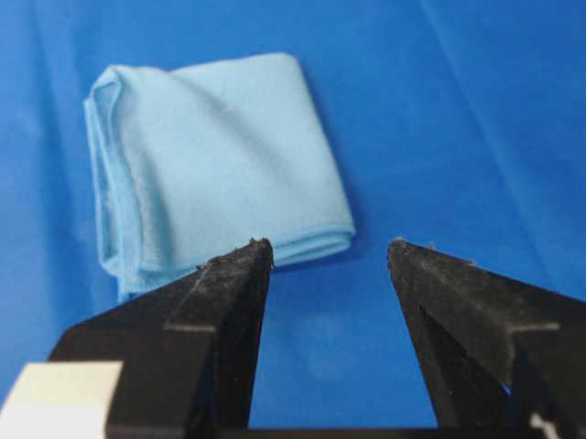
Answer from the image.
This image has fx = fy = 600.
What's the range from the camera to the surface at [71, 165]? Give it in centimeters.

The surface at [71, 165] has a depth from the camera of 38.8 centimetres.

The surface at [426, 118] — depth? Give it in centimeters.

The image puts the surface at [426, 118] at a depth of 41.3 centimetres.

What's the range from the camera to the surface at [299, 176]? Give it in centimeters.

Looking through the camera, the surface at [299, 176] is about 36.9 centimetres away.

